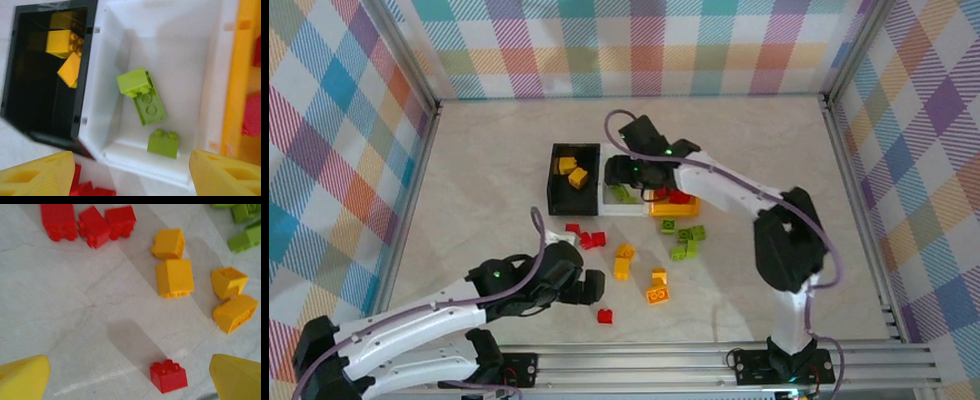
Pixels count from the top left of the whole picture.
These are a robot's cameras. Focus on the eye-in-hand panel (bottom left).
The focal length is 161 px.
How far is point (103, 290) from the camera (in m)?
0.193
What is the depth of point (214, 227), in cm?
23.8
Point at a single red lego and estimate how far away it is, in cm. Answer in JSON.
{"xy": [168, 375], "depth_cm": 17.3}
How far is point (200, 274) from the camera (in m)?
0.226
